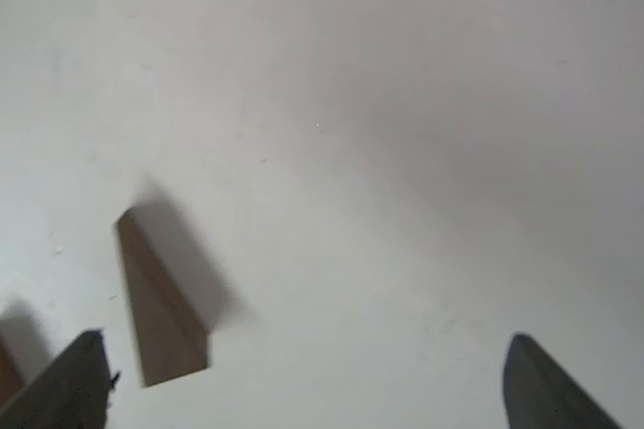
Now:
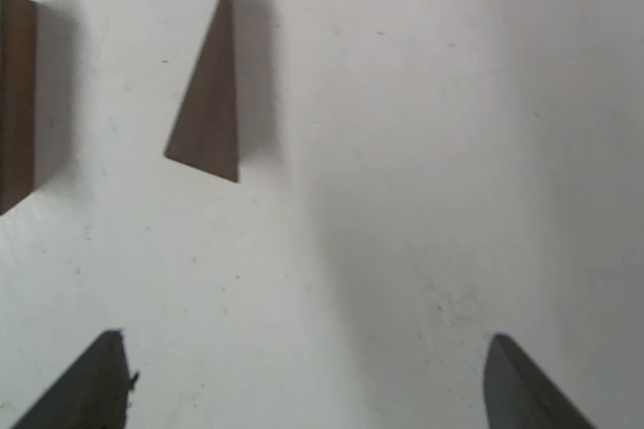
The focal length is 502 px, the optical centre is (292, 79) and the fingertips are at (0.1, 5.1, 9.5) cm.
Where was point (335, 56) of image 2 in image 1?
[239, 200]
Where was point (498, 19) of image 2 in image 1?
[352, 80]
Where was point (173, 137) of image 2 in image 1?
[143, 370]
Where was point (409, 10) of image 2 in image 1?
[277, 124]
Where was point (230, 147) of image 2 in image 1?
[192, 337]
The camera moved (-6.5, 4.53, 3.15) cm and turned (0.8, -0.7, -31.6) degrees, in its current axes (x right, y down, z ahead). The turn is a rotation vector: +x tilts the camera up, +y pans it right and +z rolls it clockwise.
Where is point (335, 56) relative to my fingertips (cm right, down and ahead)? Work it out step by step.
Match in image 1: (239, 200)
Lens distortion: small
Without the rotation = (239, 200) rotated by (-0.8, 0.7, 31.6) degrees = (187, 163)
Parallax in x = 187 − 335 = -148 px
Pixels from centre = 187 − 292 = -105 px
Depth = (focal length × move right − pixels from centre × move ahead) ÷ parallax = (502 × (-6.5) − (-105) × 3.15) ÷ (-148) = (-3263 − (-330.75)) ÷ (-148) = -2932.25 ÷ (-148) = 19.8 cm
Right of the camera = (x − centre x) × depth ÷ focal length = (335 − 292) × 19.8 ÷ 502 = 1.7 cm
Down from the camera = (y − centre y) × depth ÷ focal length = (56 − 79) × 19.8 ÷ 502 = -0.9 cm
From the fingertips = (right, down, depth) − fingertips = (1.7, -0.9, 19.8) − (0.1, 5.1, 9.5) = (1.6, -6.0, 10.3) cm
Would the fingertips close on that exact spot? no
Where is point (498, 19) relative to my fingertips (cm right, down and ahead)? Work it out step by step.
Match in image 1: (352, 80)
Lens distortion: small
Without the rotation = (352, 80) rotated by (-0.8, 0.7, 31.6) degrees = (347, 120)
Parallax in x = 347 − 498 = -151 px
Pixels from centre = 347 − 292 = 55 px
Depth = (focal length × move right − pixels from centre × move ahead) ÷ parallax = (502 × (-6.5) − 55 × 3.15) ÷ (-151) = (-3263 − 173.25) ÷ (-151) = -3436.25 ÷ (-151) = 22.8 cm
Right of the camera ≈ 9.3 cm
Down from the camera ≈ -2.5 cm
From the fingertips = (right, down, depth) − fingertips = (9.3, -2.5, 22.8) − (0.1, 5.1, 9.5) = (9.2, -7.6, 13.3) cm
Would the fingertips close on that exact spot? no
